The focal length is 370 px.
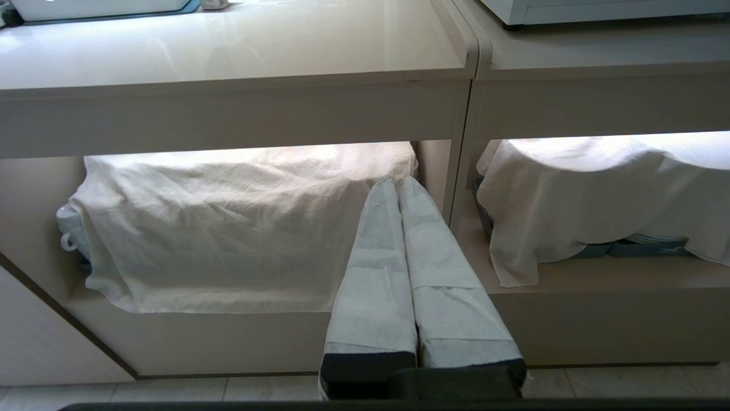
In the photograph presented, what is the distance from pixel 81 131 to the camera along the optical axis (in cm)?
50.6

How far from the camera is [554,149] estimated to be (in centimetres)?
73.3

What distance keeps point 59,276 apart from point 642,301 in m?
1.286

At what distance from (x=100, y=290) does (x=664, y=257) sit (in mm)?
1274

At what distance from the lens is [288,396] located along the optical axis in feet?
3.407

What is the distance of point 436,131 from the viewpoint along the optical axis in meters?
0.517

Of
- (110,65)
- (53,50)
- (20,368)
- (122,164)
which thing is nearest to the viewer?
(110,65)

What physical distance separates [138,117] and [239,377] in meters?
0.849

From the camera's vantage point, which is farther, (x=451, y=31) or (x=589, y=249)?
(x=589, y=249)

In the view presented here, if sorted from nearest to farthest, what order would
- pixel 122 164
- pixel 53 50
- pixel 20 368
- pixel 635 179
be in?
pixel 53 50, pixel 635 179, pixel 122 164, pixel 20 368

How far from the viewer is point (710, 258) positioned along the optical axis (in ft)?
2.510

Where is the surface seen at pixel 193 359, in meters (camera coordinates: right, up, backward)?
(-0.462, -0.399, -0.996)

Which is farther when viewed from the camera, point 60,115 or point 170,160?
point 170,160

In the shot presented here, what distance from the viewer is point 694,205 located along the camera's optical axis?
727 mm

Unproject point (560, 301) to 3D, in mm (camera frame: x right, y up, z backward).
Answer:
(431, -199, -816)

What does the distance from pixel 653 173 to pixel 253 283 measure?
0.841 metres

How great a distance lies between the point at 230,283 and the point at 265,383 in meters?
0.416

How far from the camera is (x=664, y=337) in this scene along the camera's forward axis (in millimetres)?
934

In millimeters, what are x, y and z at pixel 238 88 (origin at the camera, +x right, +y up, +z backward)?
(-157, 152, -461)

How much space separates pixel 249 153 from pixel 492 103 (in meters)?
0.532

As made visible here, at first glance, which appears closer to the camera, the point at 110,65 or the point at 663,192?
the point at 110,65

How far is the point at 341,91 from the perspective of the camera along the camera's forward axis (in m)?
0.468

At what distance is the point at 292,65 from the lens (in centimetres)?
47.0
